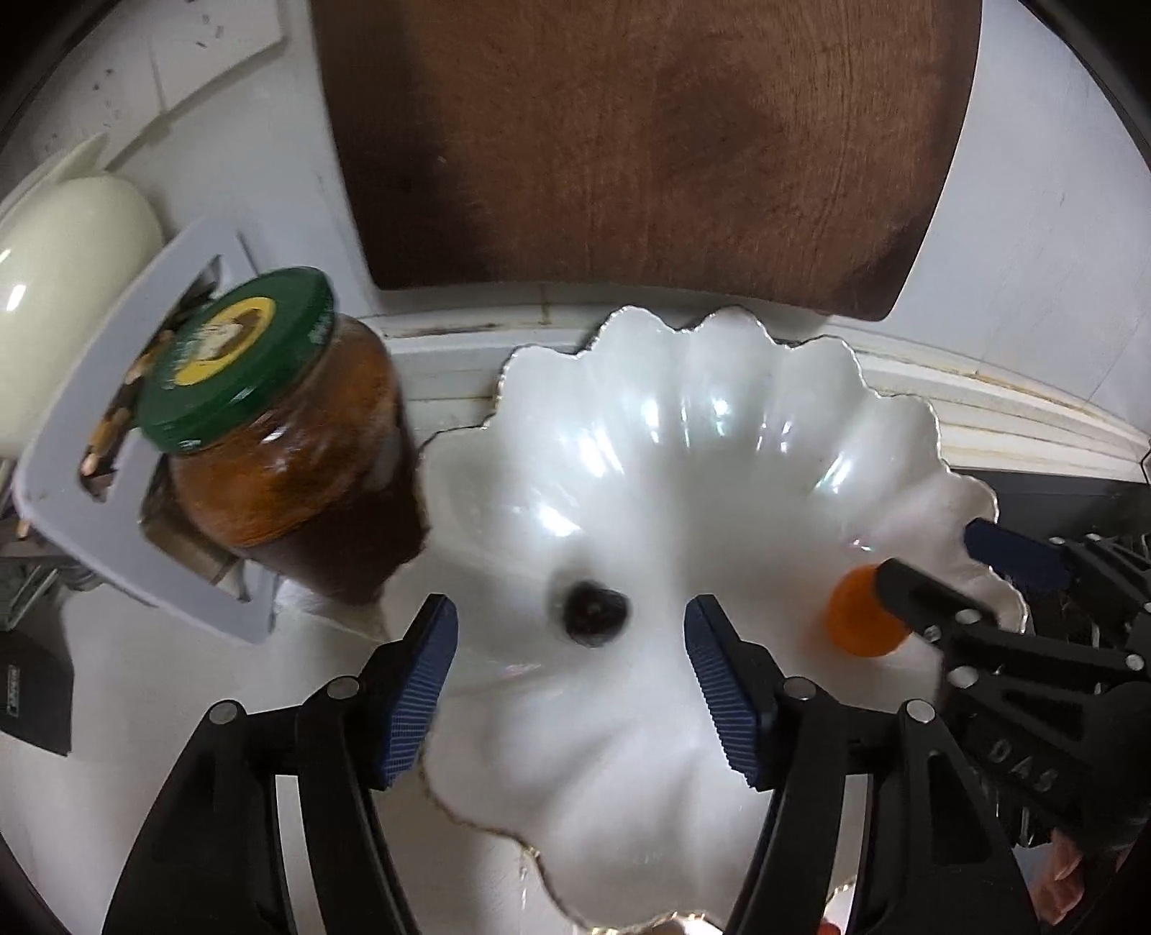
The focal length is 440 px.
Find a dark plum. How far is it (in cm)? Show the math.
Location: (593, 611)
Opposite edges: (580, 644), (605, 587)
Span in the image = sqrt((605 - 580)**2 + (644 - 587)**2) = 62 px
Physical span ~ 2.7 cm
Depth = focal length * physical span / span in the image = 440 * 2.7 / 62 = 19.2 cm
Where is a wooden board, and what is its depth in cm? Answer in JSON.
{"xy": [647, 144], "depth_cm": 12.9}
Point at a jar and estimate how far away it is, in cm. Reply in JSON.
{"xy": [288, 446], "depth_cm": 11.5}
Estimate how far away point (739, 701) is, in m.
0.076
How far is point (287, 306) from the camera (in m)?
0.109
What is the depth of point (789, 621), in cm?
19.1
